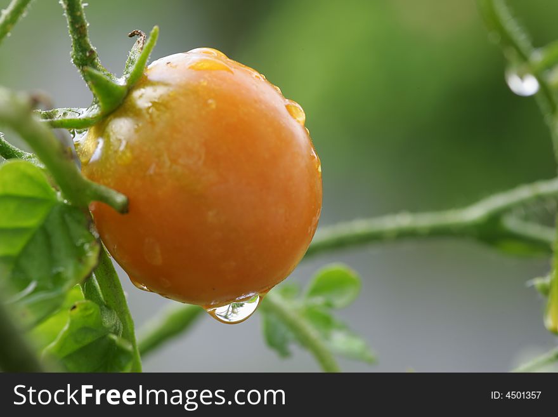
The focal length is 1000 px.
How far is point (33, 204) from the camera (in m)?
0.102
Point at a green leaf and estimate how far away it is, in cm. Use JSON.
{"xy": [90, 341], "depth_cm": 10.9}
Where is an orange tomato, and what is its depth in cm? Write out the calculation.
Location: (205, 179)
Edges: (176, 54), (235, 299)
Size in the image = sqrt((235 - 176)^2 + (299 - 54)^2) = 252 px
Real size: about 2.7 cm
Depth = focal length * real size / size in the image = 1000 * 2.7 / 252 = 10.7 cm
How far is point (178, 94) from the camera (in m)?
0.107
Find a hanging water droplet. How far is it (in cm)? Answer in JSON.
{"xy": [235, 310], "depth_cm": 12.4}
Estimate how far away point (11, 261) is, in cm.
10.0
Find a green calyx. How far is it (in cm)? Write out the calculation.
Location: (104, 86)
Edges: (52, 127), (158, 35)
Size in the image = sqrt((158 - 52)^2 + (127 - 35)^2) = 140 px
Real size: about 1.5 cm
Depth = focal length * real size / size in the image = 1000 * 1.5 / 140 = 10.7 cm
